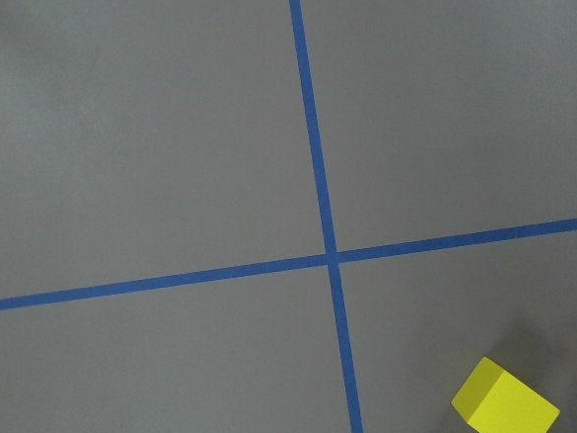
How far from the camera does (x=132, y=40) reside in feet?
1.452

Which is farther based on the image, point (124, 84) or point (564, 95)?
point (124, 84)

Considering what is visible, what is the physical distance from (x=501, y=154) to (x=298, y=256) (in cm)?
20.1

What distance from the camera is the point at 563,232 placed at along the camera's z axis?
392 millimetres

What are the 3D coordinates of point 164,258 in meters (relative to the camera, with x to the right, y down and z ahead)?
(-0.113, 0.039, 0.423)

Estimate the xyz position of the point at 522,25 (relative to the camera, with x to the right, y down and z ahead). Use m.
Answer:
(0.210, -0.172, 0.410)

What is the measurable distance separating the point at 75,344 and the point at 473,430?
36.2cm

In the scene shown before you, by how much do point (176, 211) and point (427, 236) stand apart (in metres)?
0.227

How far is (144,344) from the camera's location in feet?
1.373

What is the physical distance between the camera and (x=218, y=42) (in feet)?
1.426

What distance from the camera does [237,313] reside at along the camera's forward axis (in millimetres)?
413

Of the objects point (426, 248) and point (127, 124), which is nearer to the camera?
point (426, 248)

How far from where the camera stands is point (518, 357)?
15.24 inches

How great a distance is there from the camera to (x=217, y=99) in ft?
1.410

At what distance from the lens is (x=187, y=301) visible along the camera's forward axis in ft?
1.371

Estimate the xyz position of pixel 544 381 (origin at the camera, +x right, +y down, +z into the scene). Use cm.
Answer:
(21.8, 14.0, 38.3)

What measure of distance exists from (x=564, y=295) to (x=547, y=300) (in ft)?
0.049

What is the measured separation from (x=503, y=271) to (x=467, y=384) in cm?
10.1

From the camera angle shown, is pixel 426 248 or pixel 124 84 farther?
pixel 124 84

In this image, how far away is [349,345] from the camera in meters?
0.401

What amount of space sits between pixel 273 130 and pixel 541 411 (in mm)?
315
